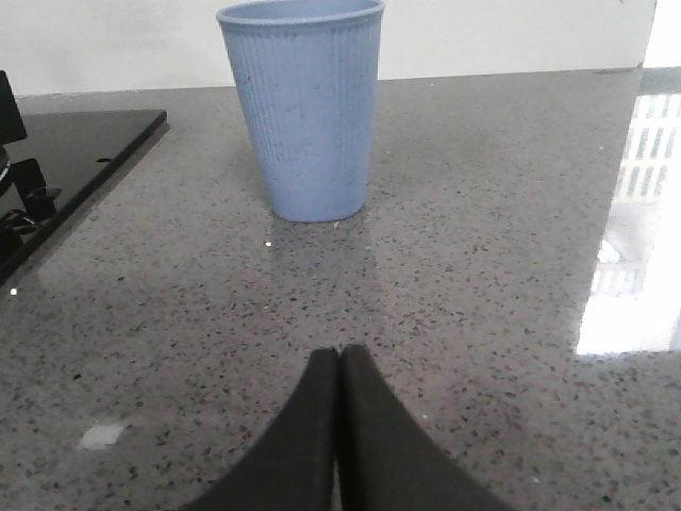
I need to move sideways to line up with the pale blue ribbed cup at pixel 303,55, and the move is 0.7 in to the left.
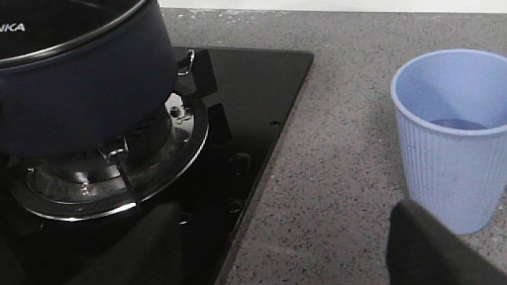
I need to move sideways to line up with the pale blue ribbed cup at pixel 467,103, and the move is 4.7 in to the right.
